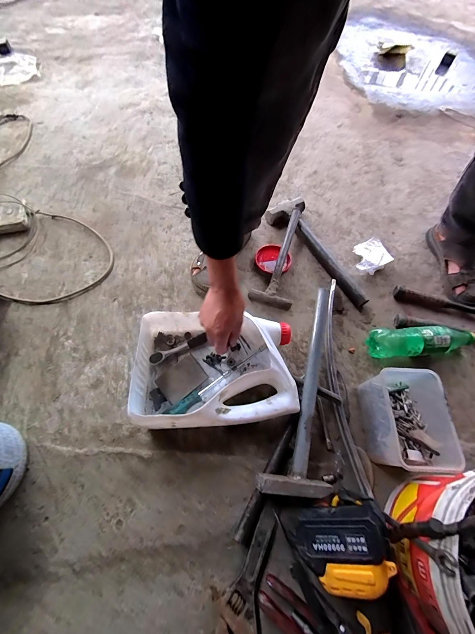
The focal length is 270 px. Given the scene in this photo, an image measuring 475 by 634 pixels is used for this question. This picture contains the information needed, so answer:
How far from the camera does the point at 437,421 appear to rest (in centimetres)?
48.1

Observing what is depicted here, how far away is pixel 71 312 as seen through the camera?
61.2 cm

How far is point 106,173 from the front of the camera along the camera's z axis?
83.9 centimetres

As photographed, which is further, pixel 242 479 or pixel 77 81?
pixel 77 81

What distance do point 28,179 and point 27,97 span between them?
20.00 inches

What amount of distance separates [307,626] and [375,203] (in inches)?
38.19

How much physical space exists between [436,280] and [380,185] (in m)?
0.381

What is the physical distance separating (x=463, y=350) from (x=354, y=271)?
11.84 inches

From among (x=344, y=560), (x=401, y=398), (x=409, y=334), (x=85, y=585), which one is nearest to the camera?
(x=344, y=560)

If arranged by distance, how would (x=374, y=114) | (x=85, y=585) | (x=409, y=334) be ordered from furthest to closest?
(x=374, y=114)
(x=409, y=334)
(x=85, y=585)

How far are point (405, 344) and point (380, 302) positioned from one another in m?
0.142

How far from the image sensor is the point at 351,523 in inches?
14.62

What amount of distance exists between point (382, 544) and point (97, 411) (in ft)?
1.648

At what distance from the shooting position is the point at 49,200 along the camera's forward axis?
77.6cm

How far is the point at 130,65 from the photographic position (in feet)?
3.897

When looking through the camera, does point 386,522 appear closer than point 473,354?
Yes

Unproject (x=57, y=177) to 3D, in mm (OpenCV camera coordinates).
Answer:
(-549, -426, 826)

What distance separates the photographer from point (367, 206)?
82.9 centimetres

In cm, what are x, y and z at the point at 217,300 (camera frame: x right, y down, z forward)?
(-3.4, -2.9, 46.2)

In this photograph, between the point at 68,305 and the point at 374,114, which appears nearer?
the point at 68,305

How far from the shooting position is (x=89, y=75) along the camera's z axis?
1121 mm

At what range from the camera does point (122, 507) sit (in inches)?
17.79

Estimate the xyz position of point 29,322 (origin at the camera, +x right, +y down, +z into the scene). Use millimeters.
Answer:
(-458, 13, 597)
